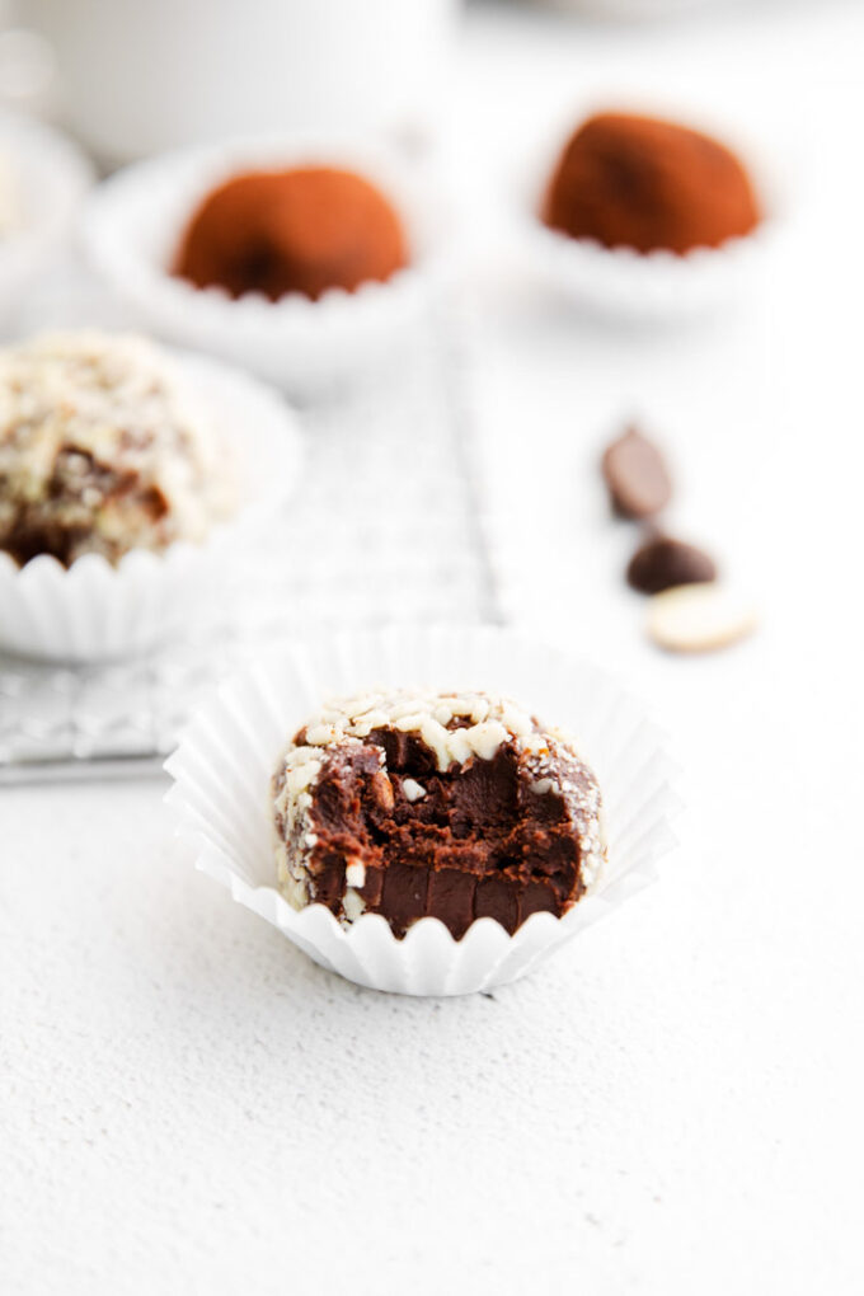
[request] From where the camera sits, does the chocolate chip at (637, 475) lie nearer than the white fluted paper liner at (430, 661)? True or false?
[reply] false
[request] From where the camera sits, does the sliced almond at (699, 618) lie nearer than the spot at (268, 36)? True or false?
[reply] true
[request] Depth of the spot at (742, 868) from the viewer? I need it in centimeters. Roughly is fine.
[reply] 22 cm
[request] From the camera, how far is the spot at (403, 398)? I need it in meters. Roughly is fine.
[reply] 0.29 m
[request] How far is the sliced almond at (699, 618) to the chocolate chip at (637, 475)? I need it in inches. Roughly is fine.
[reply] 1 in
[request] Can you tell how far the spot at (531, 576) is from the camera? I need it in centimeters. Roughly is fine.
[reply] 26 cm
